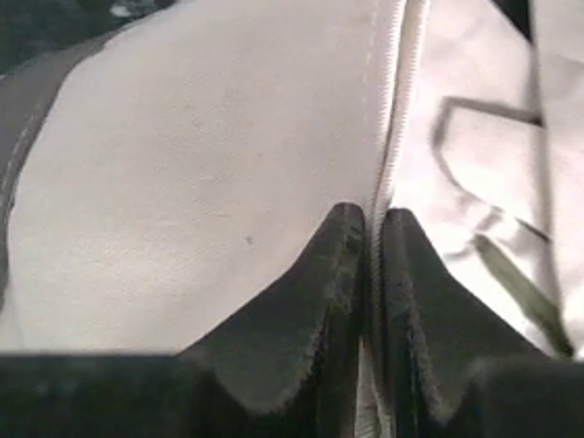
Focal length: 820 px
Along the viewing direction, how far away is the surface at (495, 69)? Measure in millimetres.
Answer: 386 millimetres, roughly.
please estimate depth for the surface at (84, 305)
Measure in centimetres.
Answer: The depth is 21.3 centimetres.
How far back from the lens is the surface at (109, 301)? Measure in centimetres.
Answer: Its depth is about 21.1 centimetres.
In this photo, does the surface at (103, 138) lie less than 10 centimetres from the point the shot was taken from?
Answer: No
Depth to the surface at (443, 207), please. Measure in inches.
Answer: Looks like 14.7 inches.
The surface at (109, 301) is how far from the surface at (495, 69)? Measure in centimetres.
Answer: Somewhere around 24.4 centimetres.
